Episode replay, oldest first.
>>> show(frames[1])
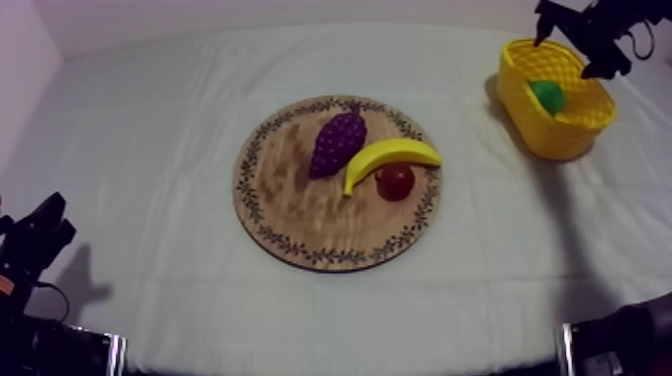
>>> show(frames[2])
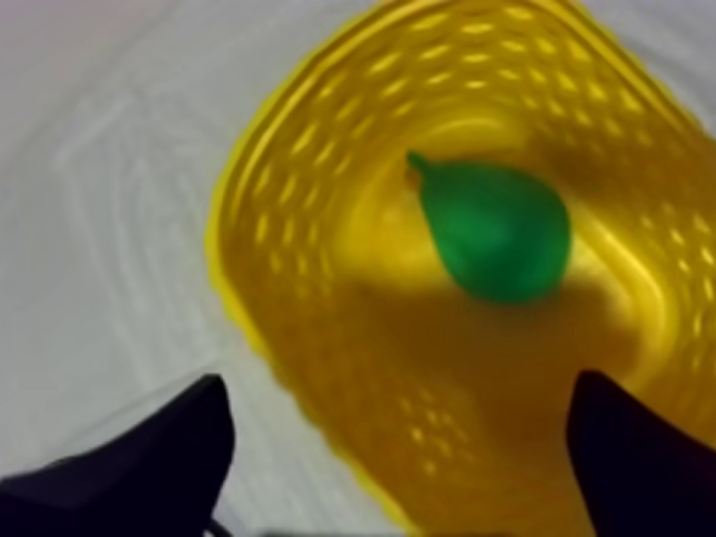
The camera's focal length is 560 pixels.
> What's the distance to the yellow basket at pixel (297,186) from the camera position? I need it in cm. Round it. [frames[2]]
Depth: 26 cm.
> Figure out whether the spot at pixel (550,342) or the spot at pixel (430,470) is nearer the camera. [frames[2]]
The spot at pixel (430,470) is in front.
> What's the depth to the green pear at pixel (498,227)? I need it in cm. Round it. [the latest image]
It's 26 cm away.
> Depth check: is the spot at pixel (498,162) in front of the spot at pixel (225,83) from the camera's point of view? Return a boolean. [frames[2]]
True
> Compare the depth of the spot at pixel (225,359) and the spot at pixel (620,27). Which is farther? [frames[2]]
Looks like the spot at pixel (225,359).
